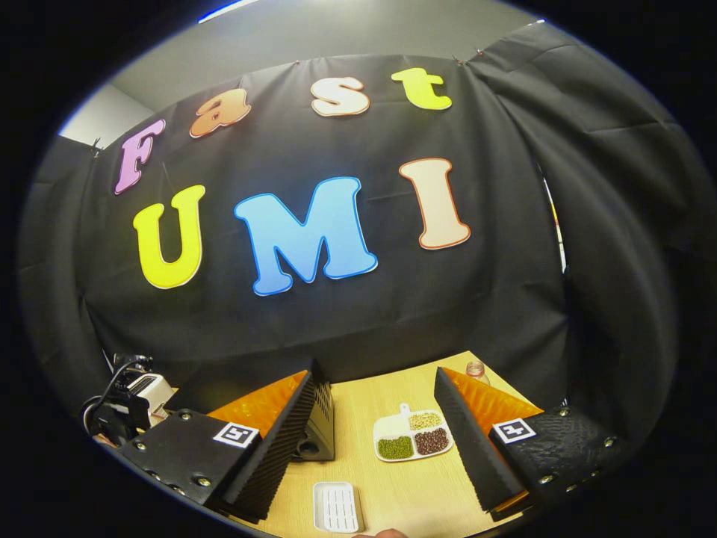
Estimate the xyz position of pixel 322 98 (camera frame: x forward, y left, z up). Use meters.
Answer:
(0.583, 0.126, 0.627)

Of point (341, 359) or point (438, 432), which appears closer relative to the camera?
point (438, 432)

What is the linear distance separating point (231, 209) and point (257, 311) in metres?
0.34

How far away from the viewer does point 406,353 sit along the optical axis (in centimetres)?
65.0

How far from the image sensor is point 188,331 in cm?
57.9

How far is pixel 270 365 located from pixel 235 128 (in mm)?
839

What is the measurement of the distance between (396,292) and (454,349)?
280 millimetres

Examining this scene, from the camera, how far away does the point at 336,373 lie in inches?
25.60

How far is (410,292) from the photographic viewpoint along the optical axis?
64.0 cm

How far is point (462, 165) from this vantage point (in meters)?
0.62

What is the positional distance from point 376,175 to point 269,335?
0.59 meters

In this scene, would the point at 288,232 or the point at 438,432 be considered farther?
the point at 288,232

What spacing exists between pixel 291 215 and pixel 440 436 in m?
0.68

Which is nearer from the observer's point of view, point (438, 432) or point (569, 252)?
point (438, 432)

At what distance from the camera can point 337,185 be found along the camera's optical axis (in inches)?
23.93

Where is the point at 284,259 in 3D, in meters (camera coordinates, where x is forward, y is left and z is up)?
(0.622, 0.197, 0.029)

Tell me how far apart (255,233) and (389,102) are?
62.7 cm

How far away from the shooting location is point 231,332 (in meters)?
0.62

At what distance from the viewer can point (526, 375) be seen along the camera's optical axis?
0.60 meters

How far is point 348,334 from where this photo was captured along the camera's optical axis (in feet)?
2.11

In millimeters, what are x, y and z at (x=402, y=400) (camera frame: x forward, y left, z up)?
(512, -106, -372)
